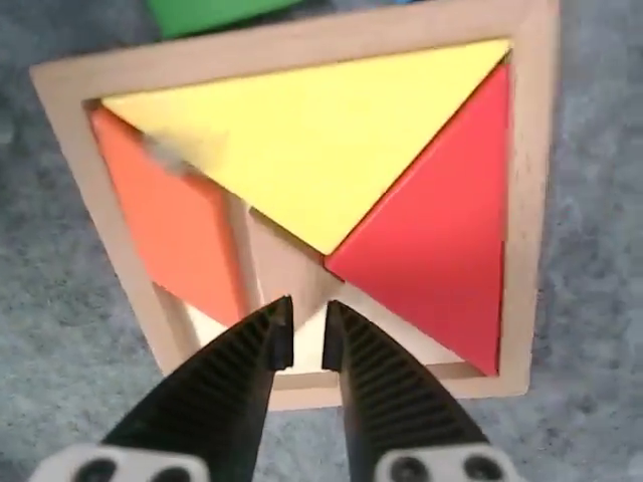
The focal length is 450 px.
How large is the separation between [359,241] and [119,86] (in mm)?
73

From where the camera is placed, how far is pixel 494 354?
0.481ft

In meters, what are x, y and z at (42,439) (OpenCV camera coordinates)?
(-0.121, 0.083, 0.189)

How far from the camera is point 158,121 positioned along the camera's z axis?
0.116m

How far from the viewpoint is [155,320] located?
14.6 cm

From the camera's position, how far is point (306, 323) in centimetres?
15.1

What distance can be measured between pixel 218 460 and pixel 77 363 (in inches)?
4.62

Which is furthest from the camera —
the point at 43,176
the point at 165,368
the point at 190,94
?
the point at 165,368

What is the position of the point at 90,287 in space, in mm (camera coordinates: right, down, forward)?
(-80, 15, 151)

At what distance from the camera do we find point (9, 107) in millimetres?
125

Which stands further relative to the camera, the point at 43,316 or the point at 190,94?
the point at 43,316

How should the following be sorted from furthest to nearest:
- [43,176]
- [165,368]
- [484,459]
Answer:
[165,368] > [43,176] > [484,459]

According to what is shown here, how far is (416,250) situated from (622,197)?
5.9 centimetres

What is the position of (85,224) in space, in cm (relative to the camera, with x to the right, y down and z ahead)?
(-7.6, -0.5, 14.1)

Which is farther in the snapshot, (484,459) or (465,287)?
(465,287)

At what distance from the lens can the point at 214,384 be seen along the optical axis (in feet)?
0.306

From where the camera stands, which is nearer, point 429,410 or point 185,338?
point 429,410

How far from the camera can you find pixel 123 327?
0.519 ft

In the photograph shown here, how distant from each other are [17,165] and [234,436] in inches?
4.20

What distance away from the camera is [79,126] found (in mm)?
117

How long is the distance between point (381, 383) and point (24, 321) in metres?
0.134

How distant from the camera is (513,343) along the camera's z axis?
145 mm

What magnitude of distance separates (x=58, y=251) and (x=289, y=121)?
90 mm
